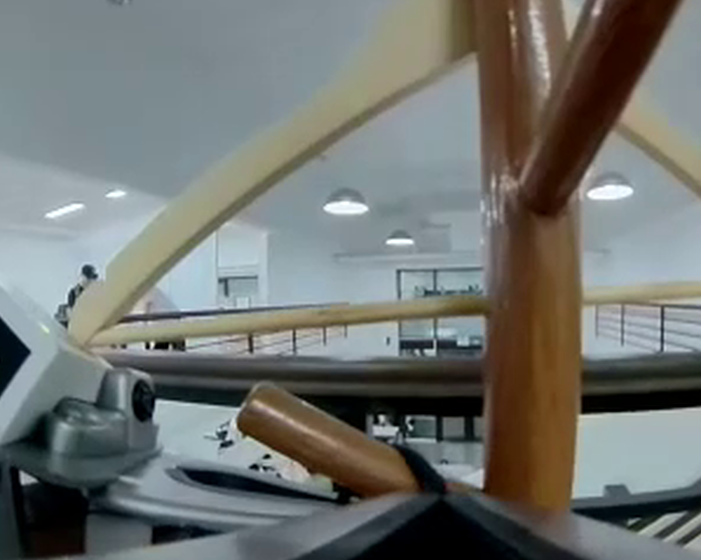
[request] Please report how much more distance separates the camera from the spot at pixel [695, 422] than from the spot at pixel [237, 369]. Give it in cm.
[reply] 91.9
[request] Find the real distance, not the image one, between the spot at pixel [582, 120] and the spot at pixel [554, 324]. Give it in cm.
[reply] 6.4
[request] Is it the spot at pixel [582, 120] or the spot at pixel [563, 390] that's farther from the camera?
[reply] spot at pixel [563, 390]
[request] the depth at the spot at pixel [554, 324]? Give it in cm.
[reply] 10.2
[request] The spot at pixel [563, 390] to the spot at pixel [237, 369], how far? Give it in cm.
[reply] 46.8
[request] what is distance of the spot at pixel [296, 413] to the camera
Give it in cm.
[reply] 12.1
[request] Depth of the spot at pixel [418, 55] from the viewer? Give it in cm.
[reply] 13.1
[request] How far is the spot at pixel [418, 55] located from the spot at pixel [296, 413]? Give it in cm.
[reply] 14.5
